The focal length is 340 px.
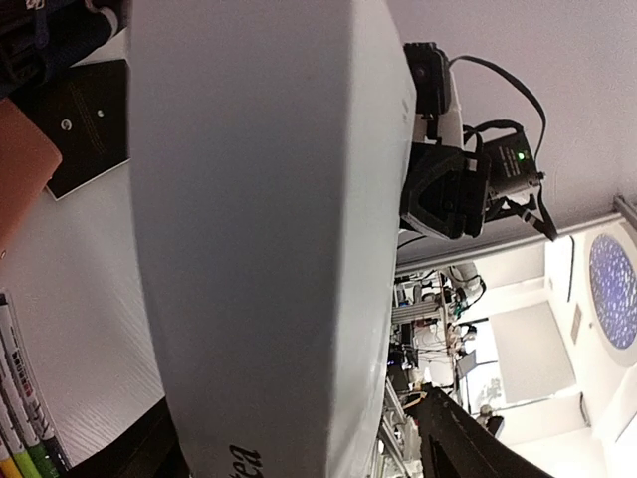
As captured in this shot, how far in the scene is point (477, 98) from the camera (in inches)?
22.67

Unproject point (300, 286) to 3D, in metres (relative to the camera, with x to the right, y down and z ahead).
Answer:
(-0.001, 0.007, 0.047)

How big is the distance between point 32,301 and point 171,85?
0.23 metres

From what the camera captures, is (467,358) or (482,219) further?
(467,358)

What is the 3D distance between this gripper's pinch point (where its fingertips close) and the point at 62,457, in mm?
206

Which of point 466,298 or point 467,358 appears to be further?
point 467,358

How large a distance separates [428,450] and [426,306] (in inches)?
123.46

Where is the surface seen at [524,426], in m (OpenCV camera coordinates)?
(2.841, 2.571, 3.371)

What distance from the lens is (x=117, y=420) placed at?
0.21 metres

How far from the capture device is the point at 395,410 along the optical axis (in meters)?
0.82

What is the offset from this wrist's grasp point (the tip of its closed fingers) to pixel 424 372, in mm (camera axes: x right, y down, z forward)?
(1051, 1233, 2722)

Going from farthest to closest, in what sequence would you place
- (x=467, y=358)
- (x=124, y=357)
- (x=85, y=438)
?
(x=467, y=358)
(x=124, y=357)
(x=85, y=438)

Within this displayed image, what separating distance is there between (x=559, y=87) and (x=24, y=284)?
2.781ft

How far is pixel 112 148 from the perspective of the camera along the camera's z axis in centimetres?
27.5

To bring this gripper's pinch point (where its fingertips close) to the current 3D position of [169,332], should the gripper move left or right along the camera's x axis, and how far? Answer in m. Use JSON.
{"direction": "left", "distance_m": 0.025}

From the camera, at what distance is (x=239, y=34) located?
40 millimetres

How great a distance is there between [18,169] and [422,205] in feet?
0.94

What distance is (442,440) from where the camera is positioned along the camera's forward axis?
6.5 centimetres

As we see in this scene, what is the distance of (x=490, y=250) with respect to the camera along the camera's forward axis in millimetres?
750

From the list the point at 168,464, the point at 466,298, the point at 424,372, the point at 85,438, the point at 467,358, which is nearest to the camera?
the point at 168,464

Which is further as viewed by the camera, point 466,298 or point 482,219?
point 466,298

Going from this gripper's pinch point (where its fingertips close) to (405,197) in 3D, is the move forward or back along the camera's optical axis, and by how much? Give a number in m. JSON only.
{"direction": "forward", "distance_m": 0.090}

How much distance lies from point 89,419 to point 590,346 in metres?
4.71

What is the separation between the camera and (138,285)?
27.7 cm

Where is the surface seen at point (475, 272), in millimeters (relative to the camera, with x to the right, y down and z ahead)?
(1045, 249, 1964)

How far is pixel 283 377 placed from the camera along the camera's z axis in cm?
5.1
